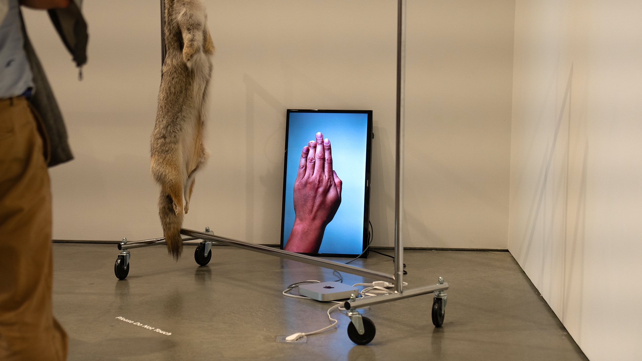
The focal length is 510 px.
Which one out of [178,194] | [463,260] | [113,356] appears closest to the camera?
[113,356]

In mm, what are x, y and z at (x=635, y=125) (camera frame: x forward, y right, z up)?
(1728, 1062, 186)

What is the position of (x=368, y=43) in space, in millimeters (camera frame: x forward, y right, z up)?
(4195, 390, 1119)

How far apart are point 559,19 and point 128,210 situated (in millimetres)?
3590

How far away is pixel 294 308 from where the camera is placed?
8.99ft

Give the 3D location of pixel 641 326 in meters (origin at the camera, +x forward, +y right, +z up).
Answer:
(1.62, 1.02, -0.46)

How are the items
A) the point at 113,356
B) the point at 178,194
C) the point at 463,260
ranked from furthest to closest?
the point at 463,260, the point at 178,194, the point at 113,356

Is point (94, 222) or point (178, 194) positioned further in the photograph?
point (94, 222)

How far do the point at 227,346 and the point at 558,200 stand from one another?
1769mm

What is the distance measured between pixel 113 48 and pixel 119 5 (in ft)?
1.23

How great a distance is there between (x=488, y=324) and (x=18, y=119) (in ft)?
7.10

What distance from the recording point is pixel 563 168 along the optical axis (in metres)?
2.51

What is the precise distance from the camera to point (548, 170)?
9.28 feet

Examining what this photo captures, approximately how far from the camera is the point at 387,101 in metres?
4.21

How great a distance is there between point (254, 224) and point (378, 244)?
1061mm

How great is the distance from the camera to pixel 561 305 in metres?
2.53

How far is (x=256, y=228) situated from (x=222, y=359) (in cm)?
229

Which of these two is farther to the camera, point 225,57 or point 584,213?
point 225,57

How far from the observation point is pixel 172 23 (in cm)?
308

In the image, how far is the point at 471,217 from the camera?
13.8 ft

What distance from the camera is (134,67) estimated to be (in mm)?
4387

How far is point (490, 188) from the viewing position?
164 inches

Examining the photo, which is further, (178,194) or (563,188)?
(178,194)
